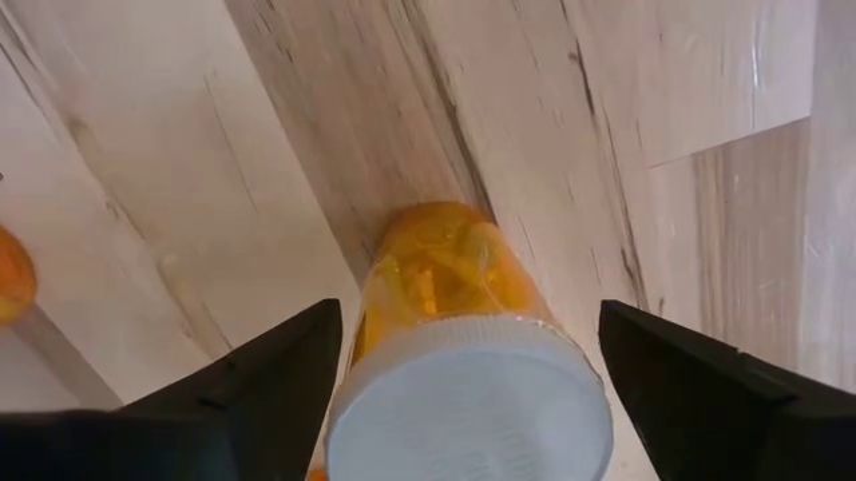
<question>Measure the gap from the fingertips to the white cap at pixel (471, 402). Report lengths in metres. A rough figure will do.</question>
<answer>0.05 m away.</answer>
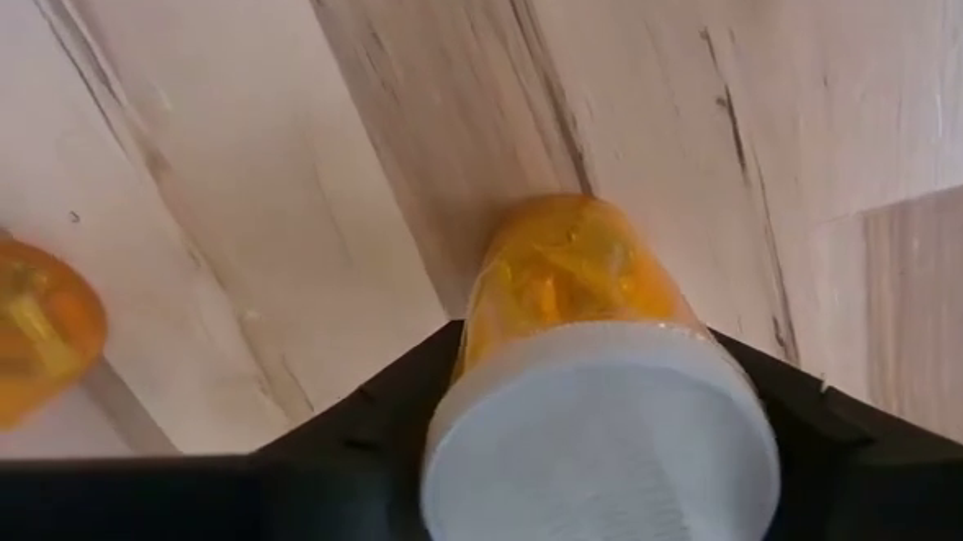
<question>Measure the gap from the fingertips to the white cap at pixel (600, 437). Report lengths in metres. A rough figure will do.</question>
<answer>0.05 m away.</answer>
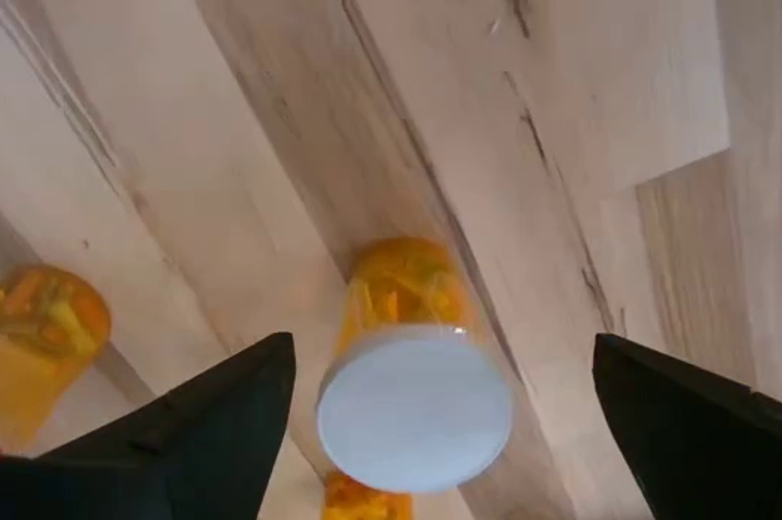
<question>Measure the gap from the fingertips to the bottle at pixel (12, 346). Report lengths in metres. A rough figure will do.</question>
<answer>0.12 m away.</answer>
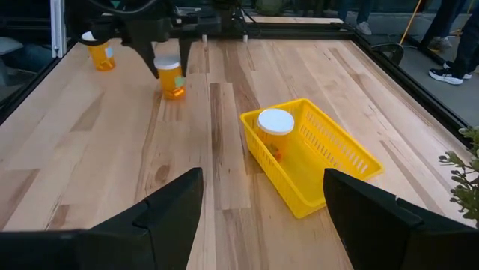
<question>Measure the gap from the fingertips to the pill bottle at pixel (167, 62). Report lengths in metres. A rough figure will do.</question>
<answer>0.34 m away.</answer>
